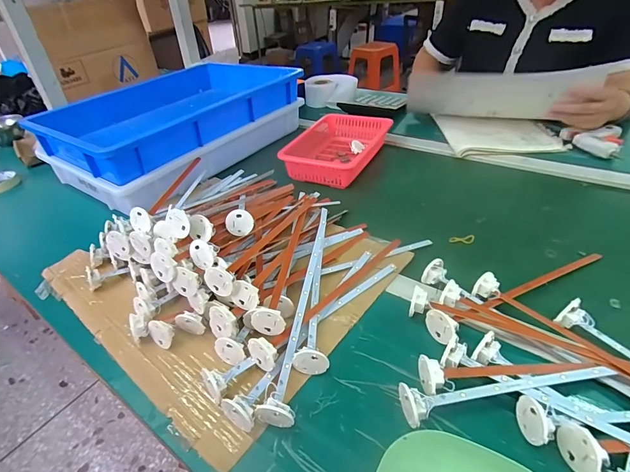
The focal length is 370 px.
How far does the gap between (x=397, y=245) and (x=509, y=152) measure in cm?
40.1

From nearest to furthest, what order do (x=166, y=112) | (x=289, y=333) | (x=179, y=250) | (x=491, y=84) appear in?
1. (x=289, y=333)
2. (x=179, y=250)
3. (x=491, y=84)
4. (x=166, y=112)

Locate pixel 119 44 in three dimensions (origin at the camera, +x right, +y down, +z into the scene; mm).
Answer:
(-658, -643, 1167)

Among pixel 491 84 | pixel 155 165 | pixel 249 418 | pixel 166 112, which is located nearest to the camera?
pixel 249 418

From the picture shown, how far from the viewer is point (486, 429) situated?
1.180 ft

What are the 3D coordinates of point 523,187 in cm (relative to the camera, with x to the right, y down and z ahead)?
(37.1, -8.7, 70.3)

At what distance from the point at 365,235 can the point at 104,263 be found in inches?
16.95

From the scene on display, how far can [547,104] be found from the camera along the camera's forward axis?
0.77 m

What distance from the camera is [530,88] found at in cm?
78.9

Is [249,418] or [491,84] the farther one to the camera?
[491,84]

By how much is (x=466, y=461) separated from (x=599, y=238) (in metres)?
0.42

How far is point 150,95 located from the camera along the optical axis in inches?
41.13

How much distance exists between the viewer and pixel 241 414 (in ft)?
1.13

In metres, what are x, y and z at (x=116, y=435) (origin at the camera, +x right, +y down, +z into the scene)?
(-0.650, 0.653, 1.137)

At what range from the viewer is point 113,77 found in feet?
3.93

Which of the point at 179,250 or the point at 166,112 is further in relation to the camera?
the point at 166,112

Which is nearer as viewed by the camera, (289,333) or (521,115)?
(289,333)

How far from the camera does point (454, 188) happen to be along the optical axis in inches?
28.41

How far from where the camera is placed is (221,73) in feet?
3.73

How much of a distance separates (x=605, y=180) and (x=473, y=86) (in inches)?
12.33

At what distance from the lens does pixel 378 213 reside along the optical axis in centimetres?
66.9

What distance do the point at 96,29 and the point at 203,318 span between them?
1140 millimetres

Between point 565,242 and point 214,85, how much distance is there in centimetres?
100.7
